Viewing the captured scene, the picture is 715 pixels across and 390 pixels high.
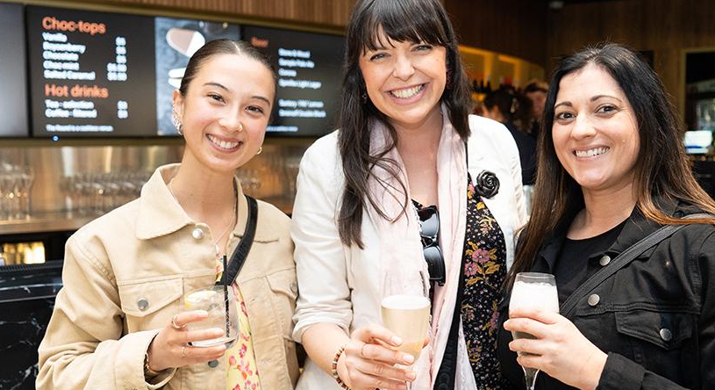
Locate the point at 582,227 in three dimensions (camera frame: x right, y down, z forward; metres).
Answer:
(0.59, 0.08, 1.69)

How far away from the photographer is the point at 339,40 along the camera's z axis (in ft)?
20.0

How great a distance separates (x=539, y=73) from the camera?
9.93m

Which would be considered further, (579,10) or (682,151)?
(579,10)

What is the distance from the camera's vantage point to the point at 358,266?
1.75 metres

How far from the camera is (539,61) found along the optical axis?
998cm

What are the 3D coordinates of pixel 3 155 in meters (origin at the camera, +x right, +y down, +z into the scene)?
(-2.52, -0.28, 4.69)

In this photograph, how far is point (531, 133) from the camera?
5732 millimetres

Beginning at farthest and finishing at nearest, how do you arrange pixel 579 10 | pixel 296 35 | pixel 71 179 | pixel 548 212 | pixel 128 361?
pixel 579 10 > pixel 296 35 > pixel 71 179 > pixel 548 212 > pixel 128 361

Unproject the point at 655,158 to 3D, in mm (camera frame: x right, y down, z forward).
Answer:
(705, -86, 1515)

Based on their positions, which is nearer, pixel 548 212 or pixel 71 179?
pixel 548 212

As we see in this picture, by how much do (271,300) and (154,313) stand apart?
299 millimetres

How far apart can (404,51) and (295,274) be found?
680 mm

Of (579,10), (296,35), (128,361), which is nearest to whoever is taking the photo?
(128,361)

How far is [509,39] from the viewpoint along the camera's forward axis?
8672 mm

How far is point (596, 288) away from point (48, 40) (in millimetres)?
4406

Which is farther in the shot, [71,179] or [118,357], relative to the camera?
[71,179]

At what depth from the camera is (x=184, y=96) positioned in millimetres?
1756

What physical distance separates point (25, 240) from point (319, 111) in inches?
106

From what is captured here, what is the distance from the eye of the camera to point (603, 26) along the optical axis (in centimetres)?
979

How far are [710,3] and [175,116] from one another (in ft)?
30.9

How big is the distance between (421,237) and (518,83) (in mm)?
7869

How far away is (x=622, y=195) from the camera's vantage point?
1589mm
